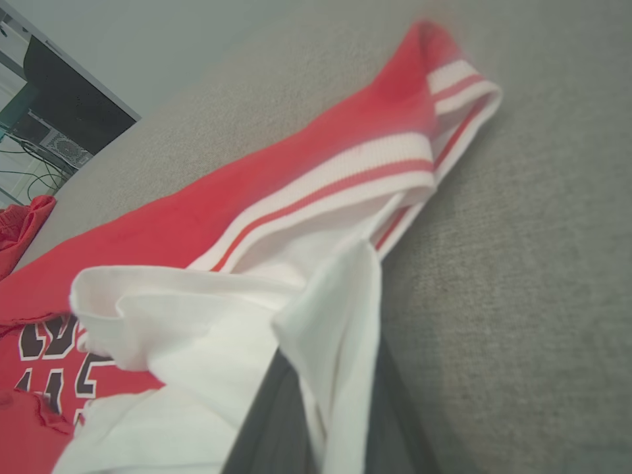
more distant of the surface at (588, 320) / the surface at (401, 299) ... the surface at (401, 299)
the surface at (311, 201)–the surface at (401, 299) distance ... 3.8 centimetres
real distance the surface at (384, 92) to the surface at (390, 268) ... 5.7 centimetres
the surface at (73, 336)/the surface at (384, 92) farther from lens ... the surface at (73, 336)
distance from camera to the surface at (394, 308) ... 8.7 centimetres
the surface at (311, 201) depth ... 9.8 centimetres
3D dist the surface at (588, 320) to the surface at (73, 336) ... 22.3 centimetres
